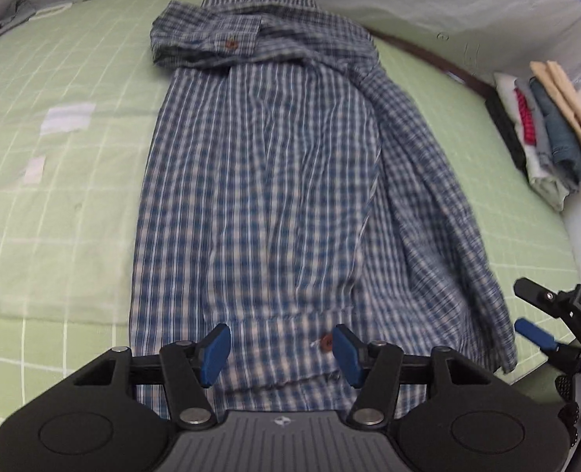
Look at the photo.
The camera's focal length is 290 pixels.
Operator: Estimate the camera's range to point (439, 66). Measure in m. Answer in a sentence.
Robot: The depth is 0.567 m.
Operator: Estimate the camera's range to point (108, 335). Measure in m. Answer in a sentence.
Robot: The depth is 0.155 m.
Operator: Estimate the camera's range to point (306, 235). Measure in m. Answer in a sentence.
Robot: The depth is 0.217 m.
Operator: Estimate the camera's range to point (459, 115). Measure in m. Answer in a sentence.
Robot: The depth is 0.476 m.
Operator: Estimate the camera's range to point (132, 268). Measure in m. Answer in a sentence.
Robot: The depth is 0.169 m.
Operator: Estimate the camera's range to point (309, 382). Measure in m. Answer in a sentence.
Robot: The depth is 0.176 m.
Operator: Depth of point (121, 197) from the viewer, in m? Tell me briefly.
Robot: Estimated at 0.196 m.
